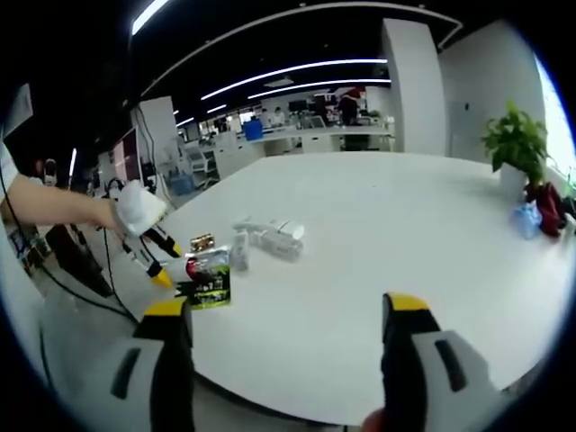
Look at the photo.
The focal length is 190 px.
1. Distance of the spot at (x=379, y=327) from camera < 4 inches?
No
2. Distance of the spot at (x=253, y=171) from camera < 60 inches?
Yes
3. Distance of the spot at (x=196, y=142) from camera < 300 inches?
Yes
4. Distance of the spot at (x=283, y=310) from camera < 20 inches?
Yes
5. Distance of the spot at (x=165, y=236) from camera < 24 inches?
Yes
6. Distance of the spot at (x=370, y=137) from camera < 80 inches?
No
